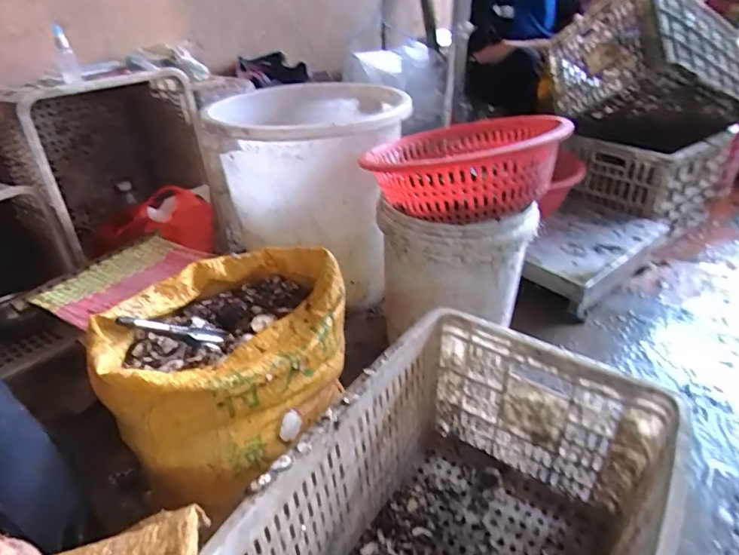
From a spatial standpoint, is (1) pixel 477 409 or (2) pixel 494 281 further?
(2) pixel 494 281

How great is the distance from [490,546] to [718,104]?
122.3cm

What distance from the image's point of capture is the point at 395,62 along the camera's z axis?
2.045 metres

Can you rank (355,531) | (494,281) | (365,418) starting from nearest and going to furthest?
1. (365,418)
2. (355,531)
3. (494,281)

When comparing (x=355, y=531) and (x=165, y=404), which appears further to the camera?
(x=355, y=531)

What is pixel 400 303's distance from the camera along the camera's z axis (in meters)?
1.081

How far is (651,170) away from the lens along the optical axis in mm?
1333

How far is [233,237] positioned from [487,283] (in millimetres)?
764

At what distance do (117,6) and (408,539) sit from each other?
4.474ft

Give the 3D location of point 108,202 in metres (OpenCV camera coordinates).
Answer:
(-0.693, -0.199, 1.346)

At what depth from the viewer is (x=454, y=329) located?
78.9 centimetres

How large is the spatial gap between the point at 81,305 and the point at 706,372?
1.247 meters

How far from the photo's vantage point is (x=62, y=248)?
104.5cm

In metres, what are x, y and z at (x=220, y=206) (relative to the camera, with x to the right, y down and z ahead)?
(-0.400, -0.189, 1.361)

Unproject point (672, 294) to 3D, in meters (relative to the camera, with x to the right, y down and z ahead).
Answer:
(0.827, 0.046, 1.385)

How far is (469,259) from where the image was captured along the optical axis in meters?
0.912

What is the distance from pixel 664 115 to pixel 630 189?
210mm

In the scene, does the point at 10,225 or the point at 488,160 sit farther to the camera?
the point at 10,225

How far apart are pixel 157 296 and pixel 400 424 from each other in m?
0.411

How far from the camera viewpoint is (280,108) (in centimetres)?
136.9

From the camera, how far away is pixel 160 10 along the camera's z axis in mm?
1364

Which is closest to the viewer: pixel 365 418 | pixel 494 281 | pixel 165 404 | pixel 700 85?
pixel 165 404

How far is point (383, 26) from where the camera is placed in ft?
7.213
